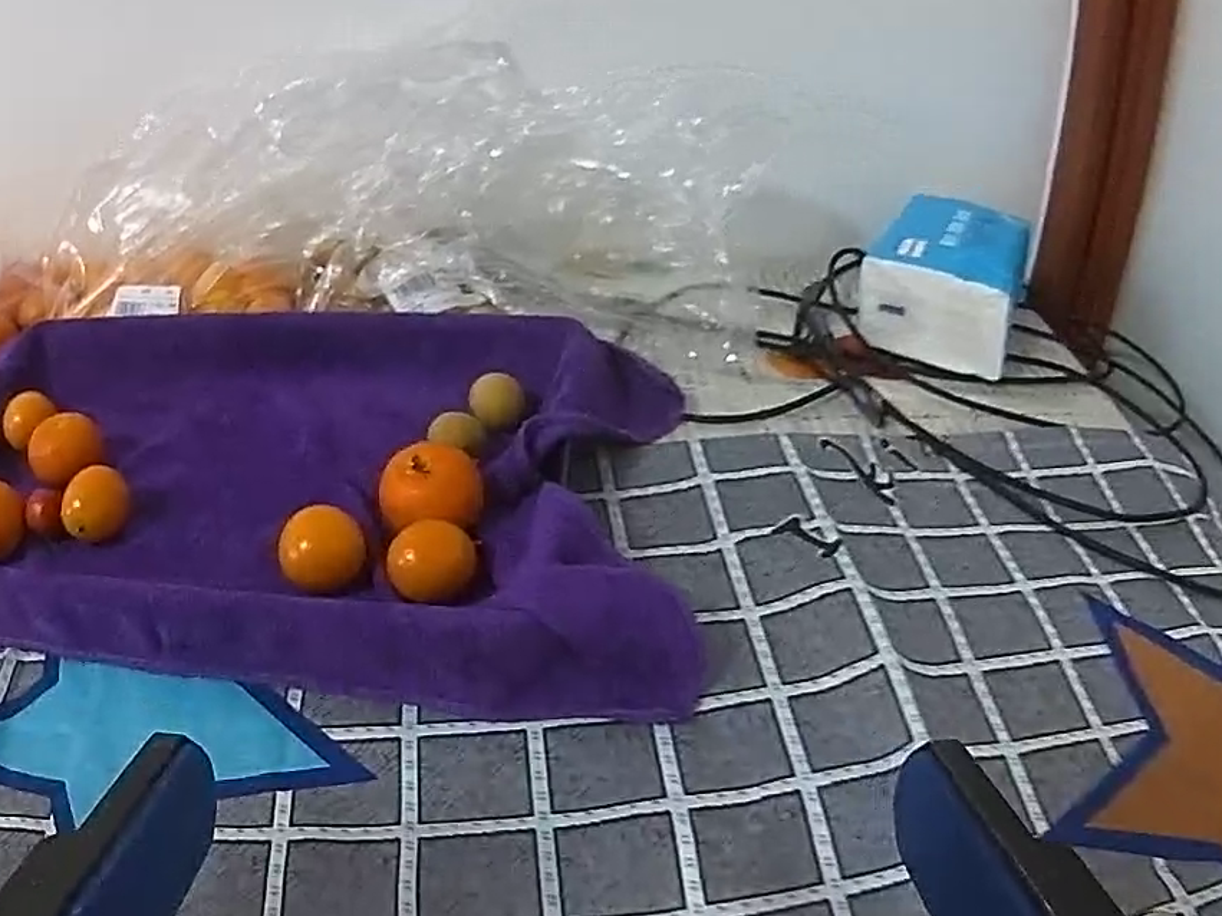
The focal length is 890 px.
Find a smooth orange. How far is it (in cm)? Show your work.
Position in the image: (319, 550)
Endpoints: (277, 549), (366, 549)
Span in pixels = 366 - 277 = 89 px
Physical span ≈ 3.5 cm
Depth = focal length · physical span / span in pixels = 890 · 3.5 / 89 = 35.0 cm
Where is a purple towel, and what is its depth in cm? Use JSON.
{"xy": [239, 421], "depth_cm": 42.7}
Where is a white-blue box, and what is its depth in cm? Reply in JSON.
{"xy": [941, 277], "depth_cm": 43.7}
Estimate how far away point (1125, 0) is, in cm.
43.1
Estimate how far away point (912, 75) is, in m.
0.515
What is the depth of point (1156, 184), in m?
0.479
